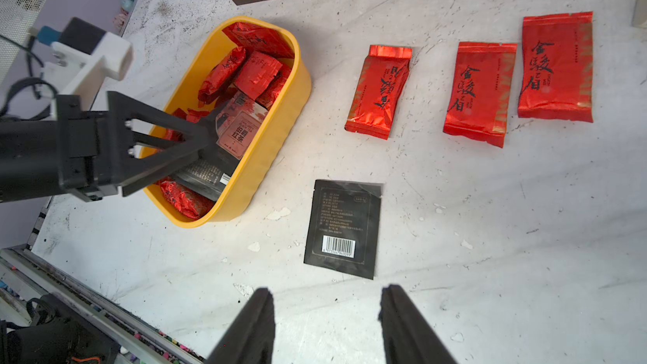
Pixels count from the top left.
To aim the arm at the red sachet near (556, 37), jog it 22.3 centimeters to the right and 6.7 centimeters up.
The gap from the gripper tips to the red-and-black tea bag near (385, 71) is around 26.0 centimeters.
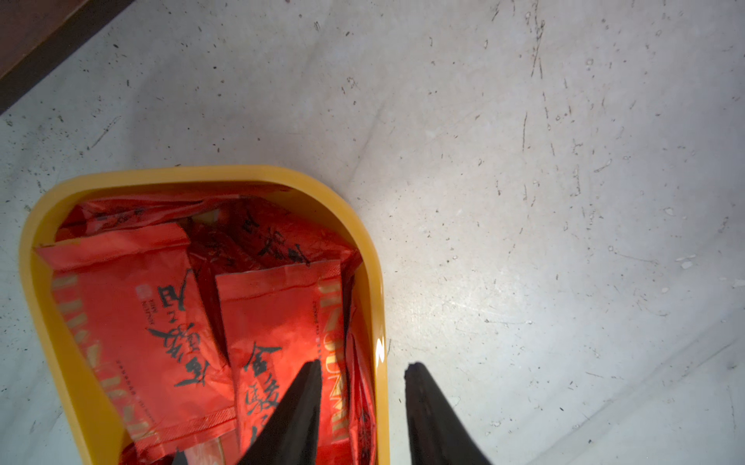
To aim the arm at the paler red pack near (125, 293), jog it 9.9 centimeters to the left and 1.8 centimeters up.
The gap from the gripper tips to the yellow tray near (99, 433) is around 16.1 centimeters.
